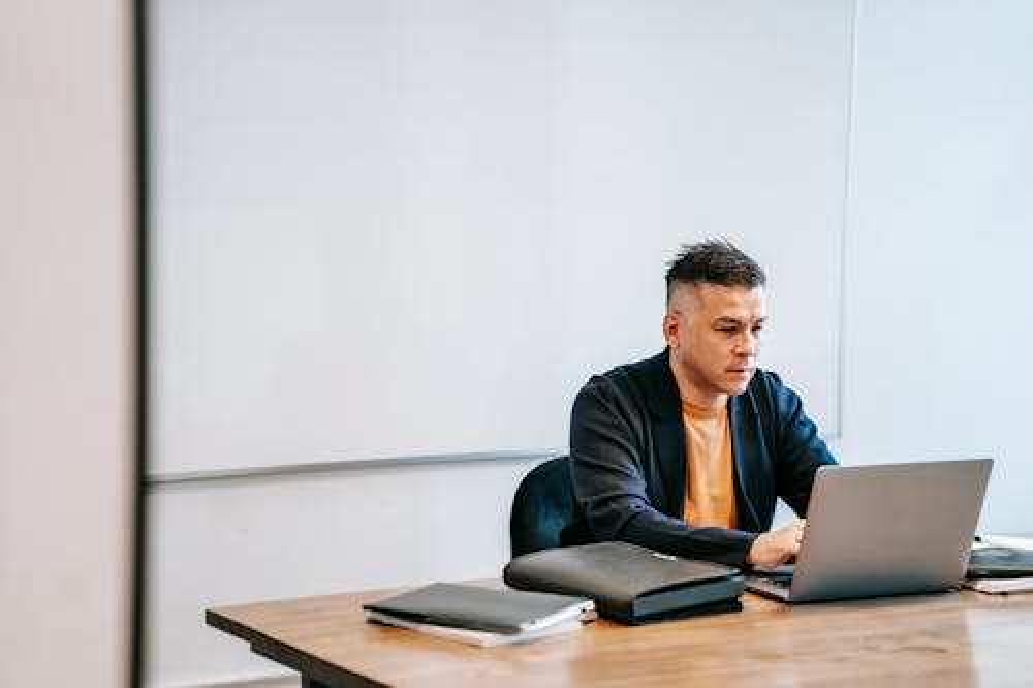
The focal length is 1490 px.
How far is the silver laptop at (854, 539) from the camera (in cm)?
233.0
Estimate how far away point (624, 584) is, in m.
2.23
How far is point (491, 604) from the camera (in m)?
2.08
